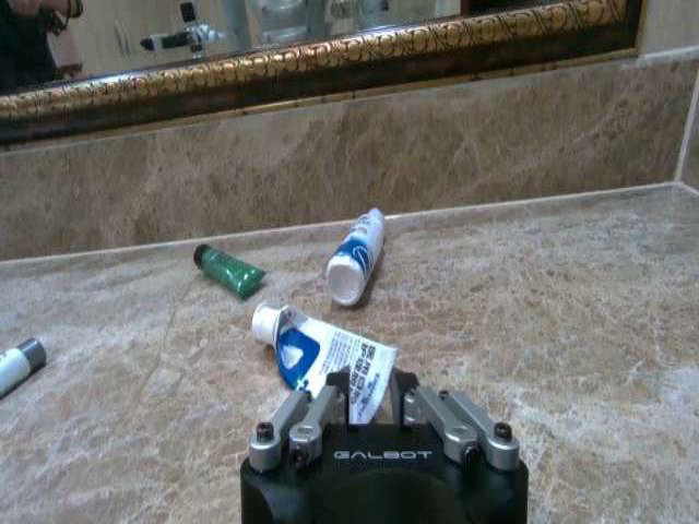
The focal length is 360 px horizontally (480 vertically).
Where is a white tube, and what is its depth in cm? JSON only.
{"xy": [351, 268], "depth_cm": 33.2}
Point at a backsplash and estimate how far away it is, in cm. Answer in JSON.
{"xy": [601, 126], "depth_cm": 44.9}
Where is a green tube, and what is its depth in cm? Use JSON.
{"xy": [241, 277], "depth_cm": 38.8}
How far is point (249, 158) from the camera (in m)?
0.487
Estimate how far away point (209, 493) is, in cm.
21.5
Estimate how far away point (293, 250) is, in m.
0.457
